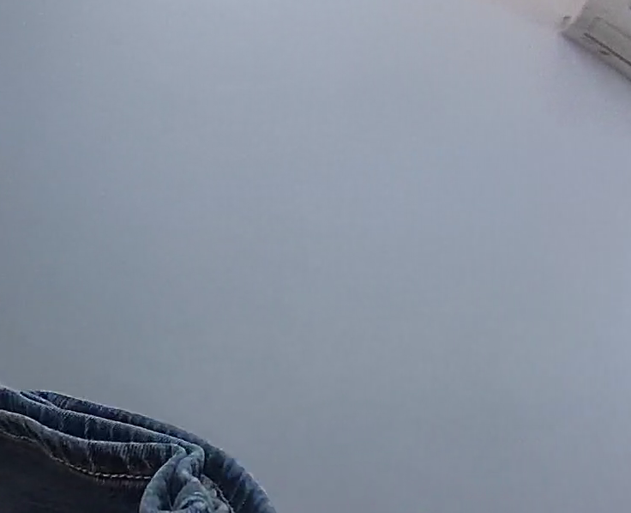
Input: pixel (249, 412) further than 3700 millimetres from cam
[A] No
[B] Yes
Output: A
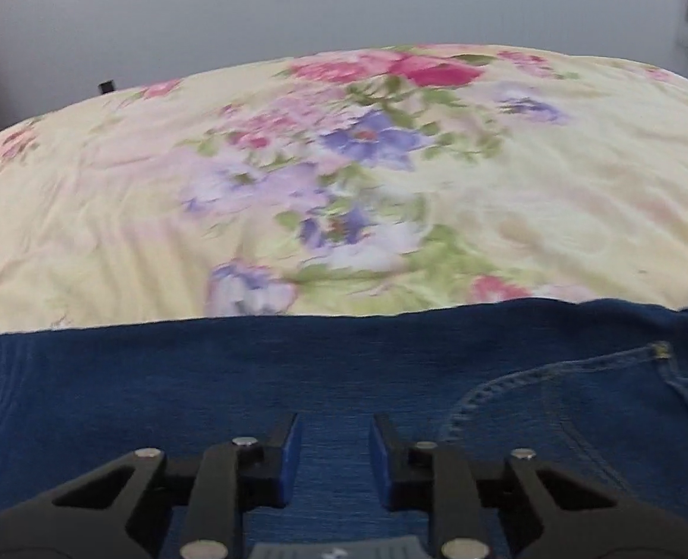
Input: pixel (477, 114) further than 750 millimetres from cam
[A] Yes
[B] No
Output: B
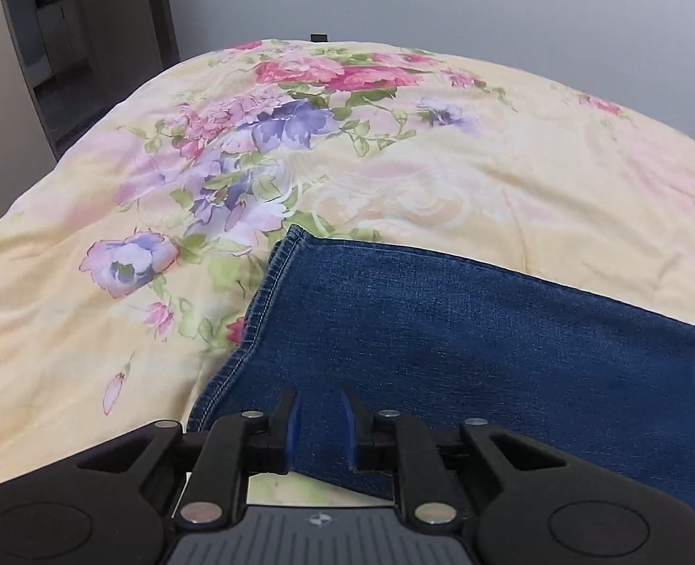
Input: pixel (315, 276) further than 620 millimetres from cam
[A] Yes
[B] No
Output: B
